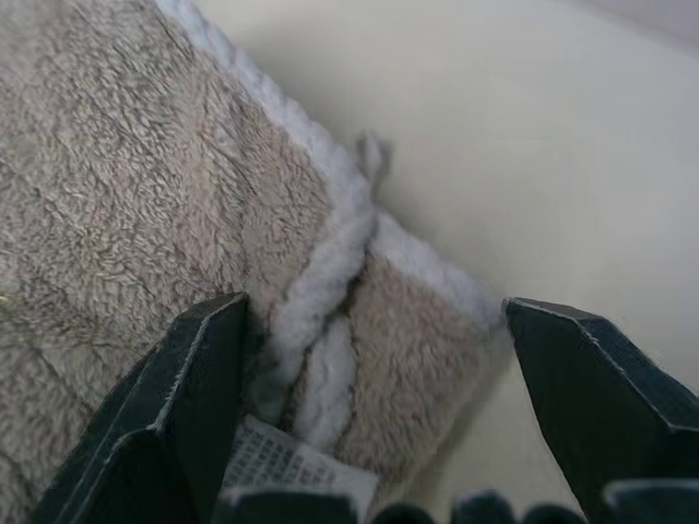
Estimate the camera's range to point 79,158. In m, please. Roughly 0.097m
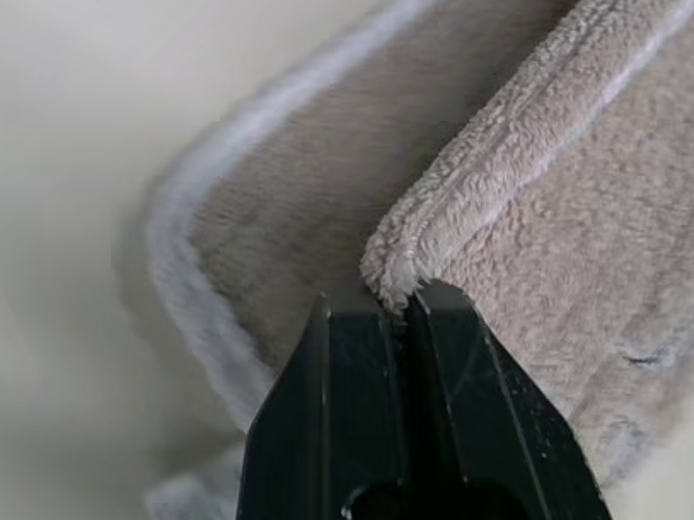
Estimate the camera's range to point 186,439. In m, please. Roughly 0.130m
